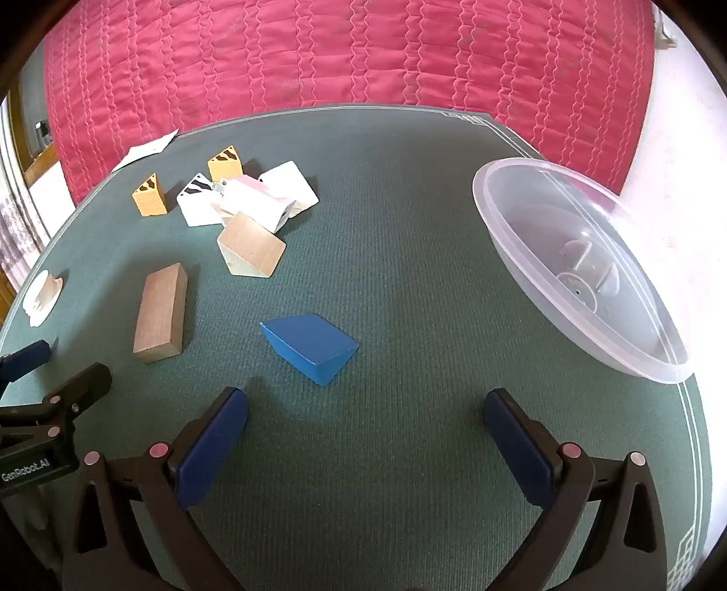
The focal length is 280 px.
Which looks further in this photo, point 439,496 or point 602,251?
point 602,251

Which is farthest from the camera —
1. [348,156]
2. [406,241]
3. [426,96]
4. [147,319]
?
[426,96]

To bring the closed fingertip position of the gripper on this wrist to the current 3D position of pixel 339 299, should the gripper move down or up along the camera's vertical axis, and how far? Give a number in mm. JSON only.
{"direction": "up", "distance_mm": 41}

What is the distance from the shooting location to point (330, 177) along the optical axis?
0.229 m

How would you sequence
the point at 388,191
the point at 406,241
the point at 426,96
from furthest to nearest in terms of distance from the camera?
the point at 426,96 > the point at 388,191 > the point at 406,241

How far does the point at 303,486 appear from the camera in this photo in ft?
0.299

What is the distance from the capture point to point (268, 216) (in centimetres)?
16.0

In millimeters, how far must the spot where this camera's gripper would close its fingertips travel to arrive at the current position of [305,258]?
83

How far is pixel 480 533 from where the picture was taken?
7.7 cm

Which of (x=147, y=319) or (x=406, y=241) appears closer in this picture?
(x=147, y=319)

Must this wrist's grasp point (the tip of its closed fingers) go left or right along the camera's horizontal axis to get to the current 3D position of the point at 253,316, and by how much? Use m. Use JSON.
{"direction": "left", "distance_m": 0.059}

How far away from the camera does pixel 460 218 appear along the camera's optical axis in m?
0.194

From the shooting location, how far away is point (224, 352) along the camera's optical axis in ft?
0.412

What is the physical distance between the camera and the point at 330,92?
0.416 metres

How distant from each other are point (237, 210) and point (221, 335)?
0.080 meters

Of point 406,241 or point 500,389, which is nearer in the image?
point 500,389

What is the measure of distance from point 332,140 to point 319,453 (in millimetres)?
321

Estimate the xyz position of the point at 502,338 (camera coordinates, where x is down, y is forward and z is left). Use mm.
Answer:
(16, 132, -71)

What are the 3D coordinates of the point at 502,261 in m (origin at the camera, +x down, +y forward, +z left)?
(-0.030, 0.167, -0.091)

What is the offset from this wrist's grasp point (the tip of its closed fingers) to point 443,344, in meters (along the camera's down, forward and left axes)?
(-0.019, 0.001, -0.037)

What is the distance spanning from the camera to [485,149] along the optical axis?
0.973 feet

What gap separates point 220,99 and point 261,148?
297 millimetres

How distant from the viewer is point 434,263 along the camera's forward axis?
164 mm

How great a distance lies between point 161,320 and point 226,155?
174 millimetres

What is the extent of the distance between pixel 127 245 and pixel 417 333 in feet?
0.835

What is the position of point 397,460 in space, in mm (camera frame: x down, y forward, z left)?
(60, 98, -13)

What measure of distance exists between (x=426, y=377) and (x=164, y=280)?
0.157 m
